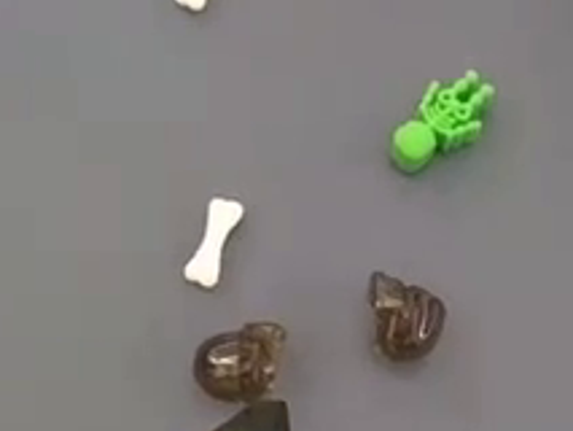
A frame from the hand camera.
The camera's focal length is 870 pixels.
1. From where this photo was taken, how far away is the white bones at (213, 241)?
Its depth is about 0.241 metres.
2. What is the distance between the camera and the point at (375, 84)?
0.262 metres, roughly.
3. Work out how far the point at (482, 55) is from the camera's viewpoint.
That's 0.265 metres.
